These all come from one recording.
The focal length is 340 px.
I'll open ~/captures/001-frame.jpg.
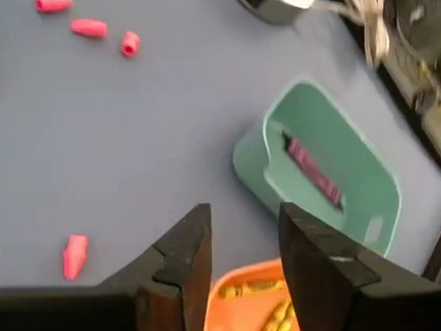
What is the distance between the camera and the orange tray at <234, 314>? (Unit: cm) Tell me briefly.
That's 25 cm.
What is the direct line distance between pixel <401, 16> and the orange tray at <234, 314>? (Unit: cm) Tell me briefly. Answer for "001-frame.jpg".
It's about 349 cm.
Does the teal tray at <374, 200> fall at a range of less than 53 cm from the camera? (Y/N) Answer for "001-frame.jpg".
Y
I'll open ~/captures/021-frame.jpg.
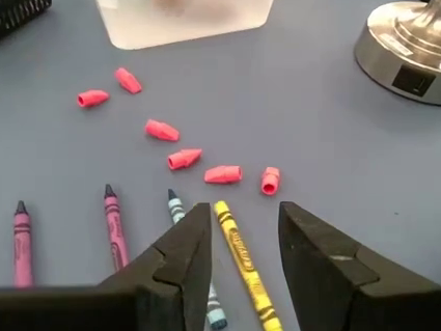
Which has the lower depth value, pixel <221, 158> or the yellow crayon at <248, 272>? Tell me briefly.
the yellow crayon at <248, 272>
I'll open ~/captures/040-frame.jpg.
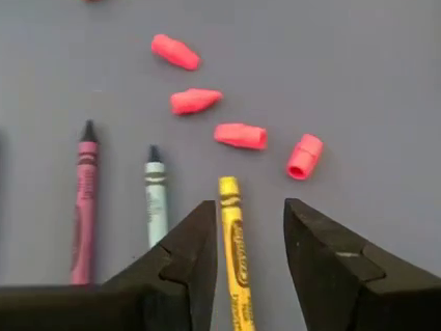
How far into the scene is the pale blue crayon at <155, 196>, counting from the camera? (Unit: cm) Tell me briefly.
It's 16 cm away.
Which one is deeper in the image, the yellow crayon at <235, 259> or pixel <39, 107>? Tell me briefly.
That's pixel <39, 107>.
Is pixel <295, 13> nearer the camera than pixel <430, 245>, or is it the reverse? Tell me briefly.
Pixel <430, 245>, I think.
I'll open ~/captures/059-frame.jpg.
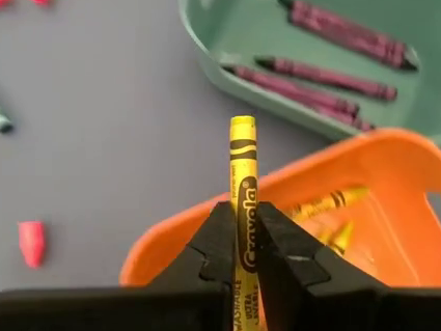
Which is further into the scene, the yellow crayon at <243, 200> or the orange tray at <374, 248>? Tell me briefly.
That's the orange tray.
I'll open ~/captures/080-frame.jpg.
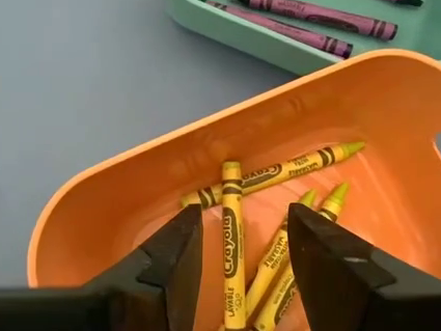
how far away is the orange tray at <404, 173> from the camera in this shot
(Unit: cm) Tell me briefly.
16 cm, roughly.
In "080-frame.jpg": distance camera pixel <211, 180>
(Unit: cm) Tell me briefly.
Depth: 16 cm.
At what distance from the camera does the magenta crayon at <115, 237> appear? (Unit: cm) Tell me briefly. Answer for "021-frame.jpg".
Maybe 20 cm.
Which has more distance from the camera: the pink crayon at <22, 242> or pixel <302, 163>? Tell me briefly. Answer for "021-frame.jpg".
Pixel <302, 163> is farther.
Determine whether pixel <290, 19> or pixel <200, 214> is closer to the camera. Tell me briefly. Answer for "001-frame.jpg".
That's pixel <200, 214>.
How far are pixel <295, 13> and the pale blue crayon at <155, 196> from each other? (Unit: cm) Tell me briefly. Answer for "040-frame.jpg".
Straight line: 13 cm.
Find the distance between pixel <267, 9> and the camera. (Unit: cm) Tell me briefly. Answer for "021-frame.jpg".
That's 35 cm.
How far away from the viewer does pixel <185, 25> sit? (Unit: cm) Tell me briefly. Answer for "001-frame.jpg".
Maybe 33 cm.
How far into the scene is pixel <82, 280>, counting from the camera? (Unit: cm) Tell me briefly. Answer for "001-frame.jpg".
Maybe 21 cm.
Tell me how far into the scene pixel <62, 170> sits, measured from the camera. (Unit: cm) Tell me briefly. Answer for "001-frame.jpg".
I'd say 22 cm.
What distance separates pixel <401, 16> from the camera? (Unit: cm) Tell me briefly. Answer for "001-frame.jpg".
Estimated at 300 cm.
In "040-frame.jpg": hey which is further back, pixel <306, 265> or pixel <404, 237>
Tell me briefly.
Looks like pixel <404, 237>.
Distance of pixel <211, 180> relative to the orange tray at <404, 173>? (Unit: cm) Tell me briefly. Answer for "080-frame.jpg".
Estimated: 9 cm.
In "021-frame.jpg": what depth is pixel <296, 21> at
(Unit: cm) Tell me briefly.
Its depth is about 38 cm.
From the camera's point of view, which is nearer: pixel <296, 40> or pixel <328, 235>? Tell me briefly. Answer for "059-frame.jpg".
I'd say pixel <328, 235>.
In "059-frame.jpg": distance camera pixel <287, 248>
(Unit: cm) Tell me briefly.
Looks like 7 cm.
